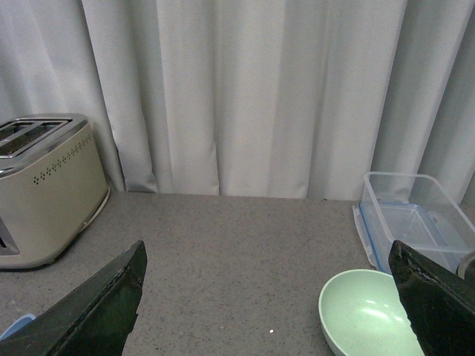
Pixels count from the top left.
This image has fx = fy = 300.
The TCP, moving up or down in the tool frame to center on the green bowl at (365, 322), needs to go 281 mm down.
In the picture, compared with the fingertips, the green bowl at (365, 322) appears lower.
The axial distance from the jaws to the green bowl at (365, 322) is 163 mm.
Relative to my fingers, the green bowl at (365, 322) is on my right.
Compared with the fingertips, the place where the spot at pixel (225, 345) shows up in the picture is lower.
